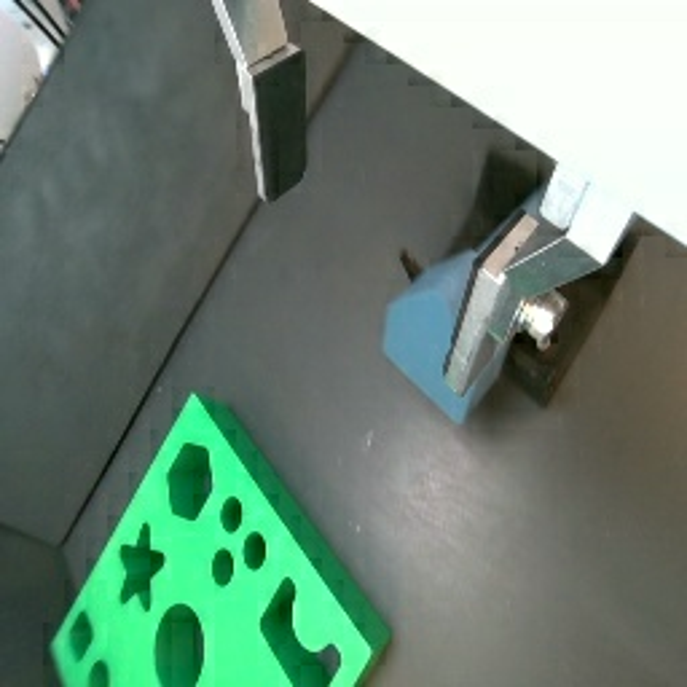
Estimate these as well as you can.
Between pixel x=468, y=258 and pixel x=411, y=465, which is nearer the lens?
Pixel x=468, y=258.

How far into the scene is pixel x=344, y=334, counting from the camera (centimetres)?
39.8 centimeters.

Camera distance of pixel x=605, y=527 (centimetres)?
28.7 centimeters.

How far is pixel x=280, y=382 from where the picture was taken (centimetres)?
41.6 centimeters.

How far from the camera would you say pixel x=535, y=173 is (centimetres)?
31.8 centimeters.

